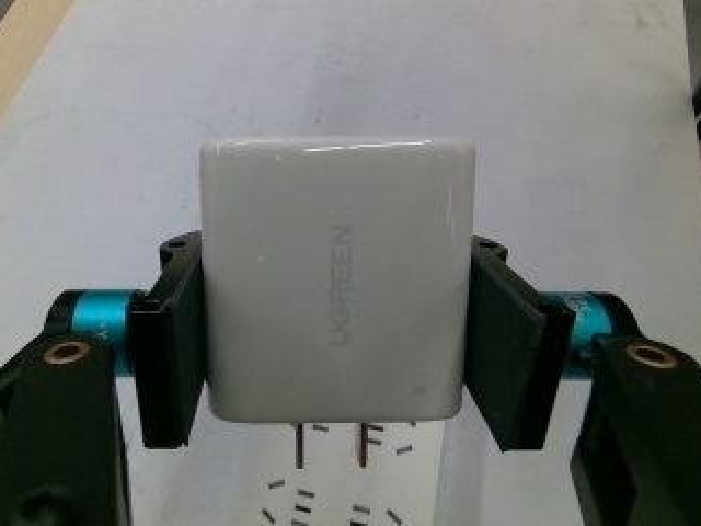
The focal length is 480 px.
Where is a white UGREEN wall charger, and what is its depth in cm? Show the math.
Location: (338, 213)
Edge pixels: (204, 280), (467, 280)
Size in pixels = 467 - 204 = 263 px
Actual size: about 4.8 cm
Distance from the camera = focal length * actual size / size in pixels = 480 * 4.8 / 263 = 8.8 cm
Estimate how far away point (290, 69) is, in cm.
36.5
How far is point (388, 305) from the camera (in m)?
0.087
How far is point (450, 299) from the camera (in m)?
0.087
